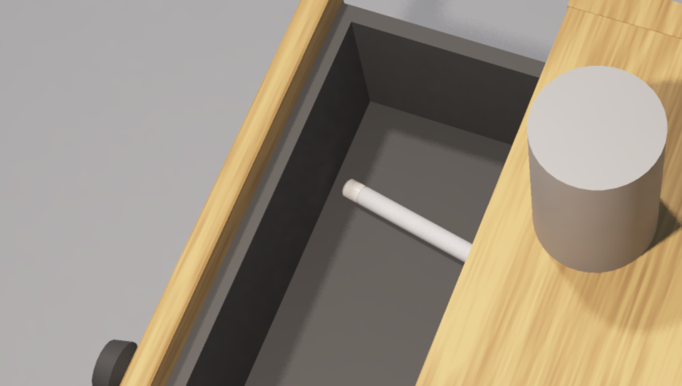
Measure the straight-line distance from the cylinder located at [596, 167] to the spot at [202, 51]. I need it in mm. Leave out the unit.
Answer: 597
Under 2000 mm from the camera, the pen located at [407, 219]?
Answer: Yep
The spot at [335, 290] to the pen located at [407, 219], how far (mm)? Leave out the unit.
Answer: 47
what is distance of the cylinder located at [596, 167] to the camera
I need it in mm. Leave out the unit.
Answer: 603
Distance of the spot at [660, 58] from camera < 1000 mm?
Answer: Yep
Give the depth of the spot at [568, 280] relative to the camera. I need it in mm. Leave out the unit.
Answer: 671
